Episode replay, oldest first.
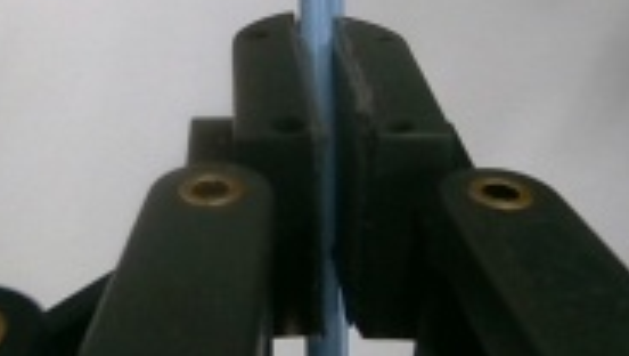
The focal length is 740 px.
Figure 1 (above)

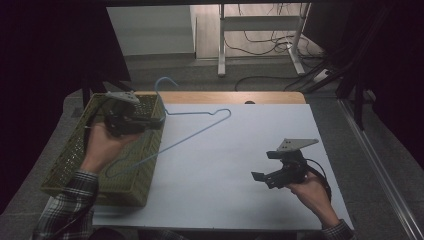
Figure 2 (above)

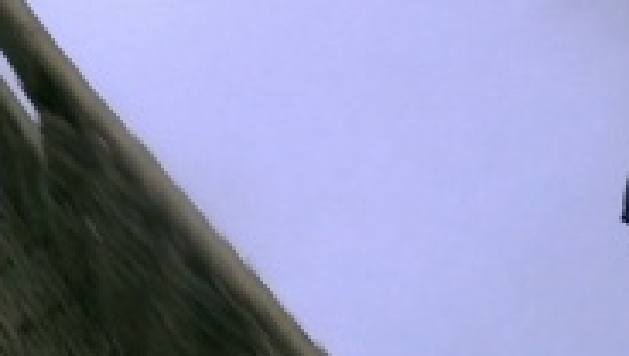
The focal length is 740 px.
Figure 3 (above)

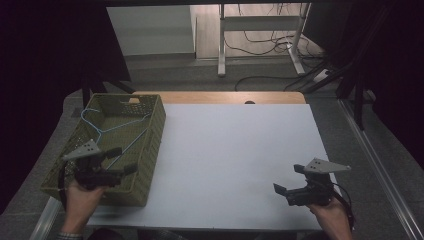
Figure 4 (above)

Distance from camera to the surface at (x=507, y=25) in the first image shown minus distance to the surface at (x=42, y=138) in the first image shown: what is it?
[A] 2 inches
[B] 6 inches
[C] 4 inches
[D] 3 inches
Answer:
[C]
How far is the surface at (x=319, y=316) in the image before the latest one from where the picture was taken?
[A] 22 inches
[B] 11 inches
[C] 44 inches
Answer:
[B]
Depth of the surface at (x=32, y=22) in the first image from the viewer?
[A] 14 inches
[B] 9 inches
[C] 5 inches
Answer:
[A]
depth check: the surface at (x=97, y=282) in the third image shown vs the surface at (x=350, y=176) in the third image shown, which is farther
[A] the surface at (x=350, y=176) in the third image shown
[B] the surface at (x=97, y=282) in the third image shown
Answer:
[A]
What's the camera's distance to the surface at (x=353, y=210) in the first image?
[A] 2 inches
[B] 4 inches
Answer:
[B]
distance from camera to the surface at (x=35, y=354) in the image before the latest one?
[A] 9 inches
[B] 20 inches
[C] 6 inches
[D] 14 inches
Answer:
[A]
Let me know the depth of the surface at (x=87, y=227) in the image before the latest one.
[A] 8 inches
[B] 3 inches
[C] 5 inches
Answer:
[A]
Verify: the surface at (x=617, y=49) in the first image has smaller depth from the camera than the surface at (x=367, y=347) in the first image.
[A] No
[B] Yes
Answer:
[A]
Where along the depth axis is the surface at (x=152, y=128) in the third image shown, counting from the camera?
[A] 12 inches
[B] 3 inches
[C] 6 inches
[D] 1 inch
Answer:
[A]
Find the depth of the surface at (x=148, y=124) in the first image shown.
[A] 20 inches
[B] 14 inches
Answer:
[B]
